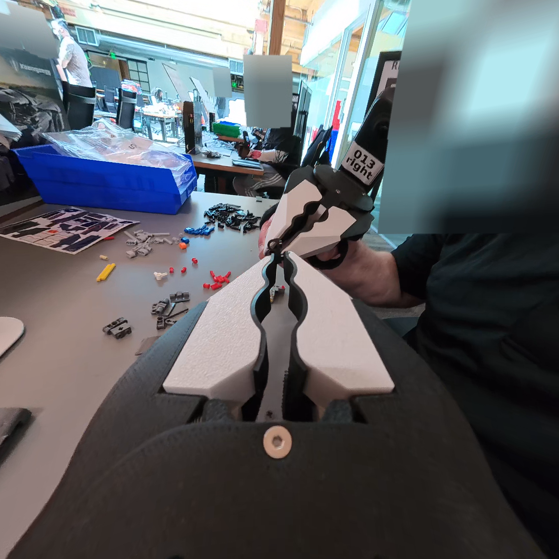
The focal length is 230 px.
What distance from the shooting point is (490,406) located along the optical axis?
8.87 inches

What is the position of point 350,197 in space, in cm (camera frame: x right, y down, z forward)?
(7.0, -8.2, 23.3)

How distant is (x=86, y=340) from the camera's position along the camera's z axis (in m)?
0.243

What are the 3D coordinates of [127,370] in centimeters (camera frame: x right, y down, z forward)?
(-4.4, 2.7, 6.8)

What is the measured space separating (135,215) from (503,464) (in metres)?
0.677

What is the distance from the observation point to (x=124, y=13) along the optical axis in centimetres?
470.0

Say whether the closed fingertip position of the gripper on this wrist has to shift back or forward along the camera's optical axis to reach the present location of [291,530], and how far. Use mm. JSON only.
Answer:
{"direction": "back", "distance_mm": 113}

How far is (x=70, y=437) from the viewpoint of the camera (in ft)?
0.573

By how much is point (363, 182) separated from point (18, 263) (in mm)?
469

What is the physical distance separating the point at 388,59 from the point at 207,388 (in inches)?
43.44

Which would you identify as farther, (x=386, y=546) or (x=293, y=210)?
(x=293, y=210)

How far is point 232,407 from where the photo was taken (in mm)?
71

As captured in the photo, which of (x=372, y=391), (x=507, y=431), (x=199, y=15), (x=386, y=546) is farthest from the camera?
(x=199, y=15)

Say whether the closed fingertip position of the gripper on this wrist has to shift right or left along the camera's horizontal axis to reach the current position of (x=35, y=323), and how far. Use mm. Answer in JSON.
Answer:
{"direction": "left", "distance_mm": 263}

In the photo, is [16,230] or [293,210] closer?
[293,210]

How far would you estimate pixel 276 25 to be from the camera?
3.026m

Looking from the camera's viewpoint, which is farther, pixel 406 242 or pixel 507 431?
pixel 406 242

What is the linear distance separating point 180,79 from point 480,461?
8.372 ft

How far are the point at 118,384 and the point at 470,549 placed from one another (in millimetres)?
81

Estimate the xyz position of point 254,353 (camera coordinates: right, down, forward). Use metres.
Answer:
(-0.008, 0.023, 0.073)

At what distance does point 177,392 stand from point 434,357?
33.1 centimetres

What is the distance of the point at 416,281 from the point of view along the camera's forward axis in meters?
0.377

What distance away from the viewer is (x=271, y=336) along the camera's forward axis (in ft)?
0.929

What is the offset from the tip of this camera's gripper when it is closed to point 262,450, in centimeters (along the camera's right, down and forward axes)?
(-0.4, 5.1, -10.3)

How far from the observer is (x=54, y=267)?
1.094ft

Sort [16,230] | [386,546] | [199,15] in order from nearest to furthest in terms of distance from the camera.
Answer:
1. [386,546]
2. [16,230]
3. [199,15]

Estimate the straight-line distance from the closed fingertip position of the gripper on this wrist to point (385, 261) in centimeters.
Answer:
28.8
